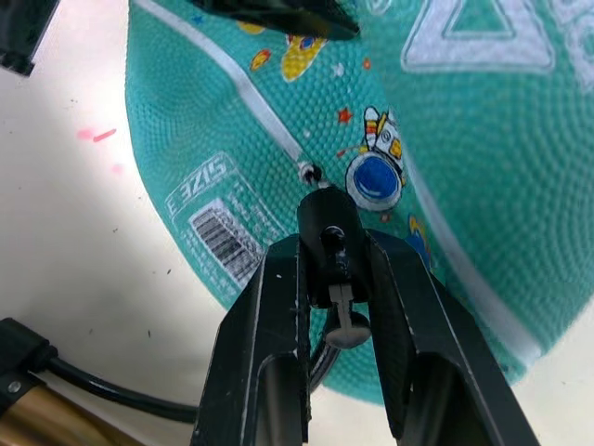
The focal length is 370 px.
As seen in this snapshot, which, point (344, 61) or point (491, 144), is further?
point (344, 61)

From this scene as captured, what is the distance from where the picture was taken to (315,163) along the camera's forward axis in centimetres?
11.7

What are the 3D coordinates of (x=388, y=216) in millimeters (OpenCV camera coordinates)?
(29, -2, 117)

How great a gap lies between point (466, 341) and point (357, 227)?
4.2cm

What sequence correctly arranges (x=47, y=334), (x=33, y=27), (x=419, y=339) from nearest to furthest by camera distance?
(x=419, y=339) → (x=33, y=27) → (x=47, y=334)

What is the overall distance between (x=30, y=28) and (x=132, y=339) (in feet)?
0.517

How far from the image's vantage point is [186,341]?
0.202m

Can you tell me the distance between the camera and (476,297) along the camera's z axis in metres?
0.079

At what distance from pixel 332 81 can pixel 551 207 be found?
0.068 meters

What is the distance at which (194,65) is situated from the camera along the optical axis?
0.125 metres

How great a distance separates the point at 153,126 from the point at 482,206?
0.116 m

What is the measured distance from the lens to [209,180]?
0.128m

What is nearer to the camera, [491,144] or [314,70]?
[491,144]

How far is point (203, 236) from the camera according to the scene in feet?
0.425

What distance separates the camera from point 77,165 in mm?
214

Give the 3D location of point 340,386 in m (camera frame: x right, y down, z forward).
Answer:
(0.013, 0.052, 0.115)

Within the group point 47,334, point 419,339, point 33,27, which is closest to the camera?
point 419,339

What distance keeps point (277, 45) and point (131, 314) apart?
0.163m

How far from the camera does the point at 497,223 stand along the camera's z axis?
0.239 ft

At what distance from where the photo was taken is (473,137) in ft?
0.232

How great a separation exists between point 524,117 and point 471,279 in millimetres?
34

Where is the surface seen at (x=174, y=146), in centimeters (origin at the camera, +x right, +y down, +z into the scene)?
(-4.5, -2.7, 13.3)

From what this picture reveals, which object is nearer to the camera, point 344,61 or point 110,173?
point 344,61
